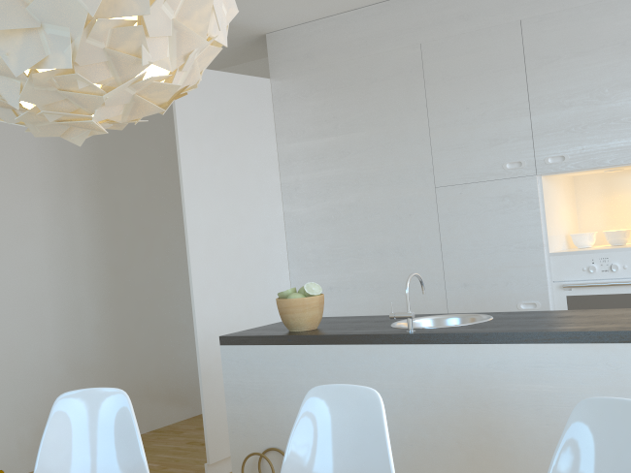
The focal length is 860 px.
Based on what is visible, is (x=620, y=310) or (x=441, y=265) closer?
(x=620, y=310)

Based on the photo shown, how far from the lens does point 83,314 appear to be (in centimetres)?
591

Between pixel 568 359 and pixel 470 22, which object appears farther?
pixel 470 22

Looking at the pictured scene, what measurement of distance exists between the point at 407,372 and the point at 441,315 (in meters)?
0.54

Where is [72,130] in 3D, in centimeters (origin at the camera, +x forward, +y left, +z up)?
(166, 48, 21)

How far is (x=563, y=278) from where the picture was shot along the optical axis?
15.4ft

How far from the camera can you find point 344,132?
5384 mm

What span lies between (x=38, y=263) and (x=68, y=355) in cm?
67

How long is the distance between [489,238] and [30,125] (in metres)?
3.62

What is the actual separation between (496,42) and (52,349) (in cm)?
342

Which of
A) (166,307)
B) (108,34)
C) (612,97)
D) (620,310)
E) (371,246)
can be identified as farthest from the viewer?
(166,307)

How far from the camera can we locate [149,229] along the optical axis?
652cm

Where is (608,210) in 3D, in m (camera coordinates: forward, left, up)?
(5.11, -1.70, 0.15)

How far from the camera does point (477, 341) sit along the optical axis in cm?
304

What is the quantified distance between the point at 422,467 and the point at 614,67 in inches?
95.7

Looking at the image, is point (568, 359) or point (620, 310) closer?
point (568, 359)

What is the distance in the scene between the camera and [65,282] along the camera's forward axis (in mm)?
5804

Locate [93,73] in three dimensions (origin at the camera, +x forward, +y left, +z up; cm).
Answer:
(149, 39, 29)

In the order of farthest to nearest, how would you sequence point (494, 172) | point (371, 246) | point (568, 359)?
point (371, 246) → point (494, 172) → point (568, 359)

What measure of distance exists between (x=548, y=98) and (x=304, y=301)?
1.99 meters

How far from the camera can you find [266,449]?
3.58 m

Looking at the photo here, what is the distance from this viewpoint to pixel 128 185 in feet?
20.9

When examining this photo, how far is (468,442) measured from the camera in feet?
10.1
